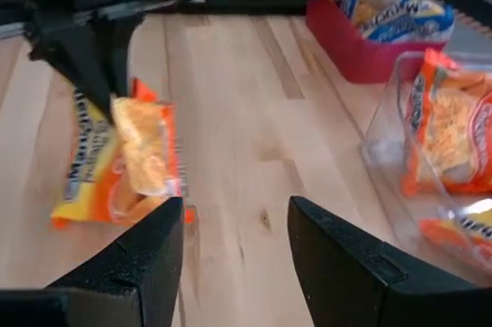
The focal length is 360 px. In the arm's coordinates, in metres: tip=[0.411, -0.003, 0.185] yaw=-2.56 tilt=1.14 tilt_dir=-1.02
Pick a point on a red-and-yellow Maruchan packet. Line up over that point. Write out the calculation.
Red-and-yellow Maruchan packet: at (463, 123)
Spot straight below the gripper: below the image
Error right in the image ≈ 0.238 m
Error up in the image ≈ 0.198 m
Image right, in the arm's axes = (cos(yaw), sin(yaw)) = (cos(-2.56), sin(-2.56)) = (-0.836, -0.549)
Image up, in the arm's axes = (-sin(yaw), cos(yaw)) = (0.549, -0.836)
Move = error right × image right + error up × image up = 0.238 × (-0.836, -0.549) + 0.198 × (0.549, -0.836) = (-0.090, -0.296) m
Target = tip + move = (0.411, -0.003) + (-0.090, -0.296) = (0.321, -0.299) m
Distance to move = √((-0.090)² + (-0.296)²) = 0.309 m
Already lined up (within 0.02 m)? 0.309 ≥ 0.02, so no
